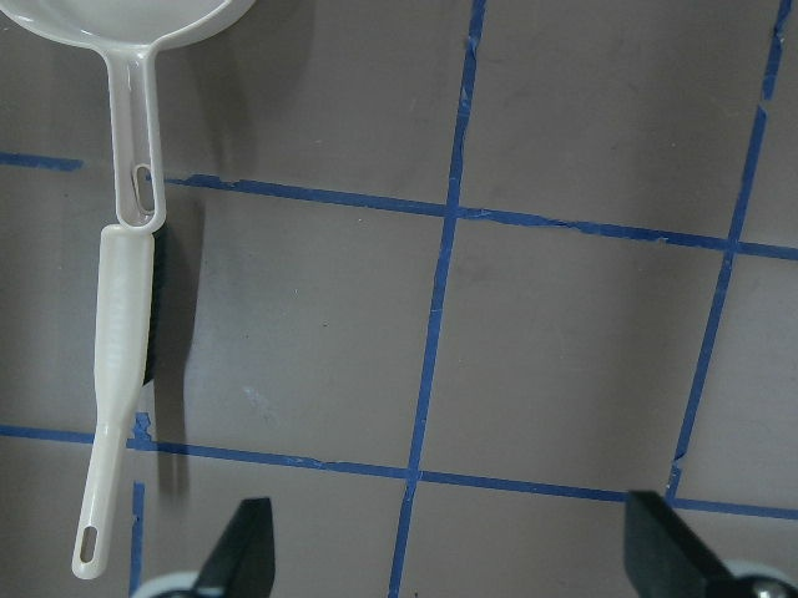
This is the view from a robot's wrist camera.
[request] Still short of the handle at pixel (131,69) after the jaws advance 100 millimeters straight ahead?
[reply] Yep
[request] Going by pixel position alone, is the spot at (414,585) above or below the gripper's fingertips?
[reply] Below
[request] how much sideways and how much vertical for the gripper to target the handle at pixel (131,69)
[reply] Left: 191 millimeters and up: 186 millimeters
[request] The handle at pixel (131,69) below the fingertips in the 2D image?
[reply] Nope
